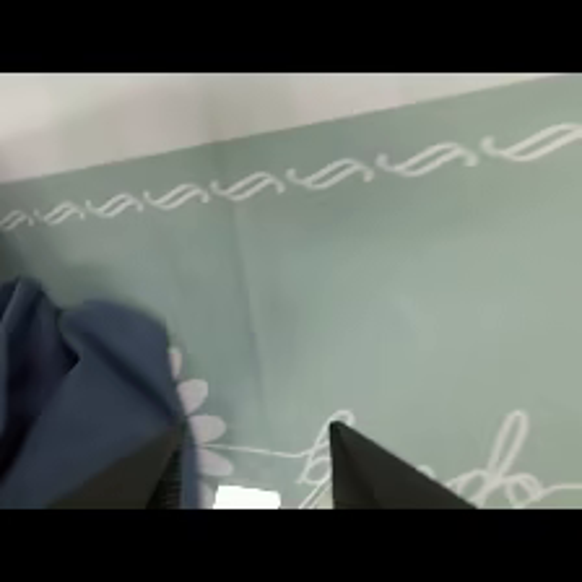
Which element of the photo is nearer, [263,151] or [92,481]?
[92,481]

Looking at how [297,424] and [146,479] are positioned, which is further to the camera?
[297,424]

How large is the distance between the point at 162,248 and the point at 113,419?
0.301 feet

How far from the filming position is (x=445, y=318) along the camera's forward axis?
8.77 inches

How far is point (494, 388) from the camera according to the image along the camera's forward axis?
0.221 metres

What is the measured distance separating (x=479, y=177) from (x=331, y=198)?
0.054 meters

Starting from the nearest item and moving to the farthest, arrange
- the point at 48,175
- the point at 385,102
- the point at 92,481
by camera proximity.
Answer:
the point at 92,481
the point at 385,102
the point at 48,175

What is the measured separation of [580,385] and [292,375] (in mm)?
111

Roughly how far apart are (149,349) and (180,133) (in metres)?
0.104

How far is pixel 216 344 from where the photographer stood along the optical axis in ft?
0.908

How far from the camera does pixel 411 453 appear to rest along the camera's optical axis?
0.805ft

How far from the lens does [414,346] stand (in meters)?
0.232

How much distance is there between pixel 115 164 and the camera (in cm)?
27.5

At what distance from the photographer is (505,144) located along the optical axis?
0.197 m

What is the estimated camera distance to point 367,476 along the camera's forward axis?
6.05 inches

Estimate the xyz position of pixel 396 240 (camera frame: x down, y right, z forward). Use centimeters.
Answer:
(-3.1, 5.4, 22.3)

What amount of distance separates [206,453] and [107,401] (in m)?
0.057

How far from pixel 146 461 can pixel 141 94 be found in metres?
0.170

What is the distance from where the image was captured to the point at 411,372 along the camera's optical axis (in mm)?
235

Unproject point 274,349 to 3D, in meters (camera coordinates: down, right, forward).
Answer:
(0.012, 0.009, 0.263)

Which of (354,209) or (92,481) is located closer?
(92,481)

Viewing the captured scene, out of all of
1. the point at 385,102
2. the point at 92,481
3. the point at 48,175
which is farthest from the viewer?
the point at 48,175

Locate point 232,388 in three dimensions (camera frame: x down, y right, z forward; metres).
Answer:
(0.031, -0.010, 0.281)
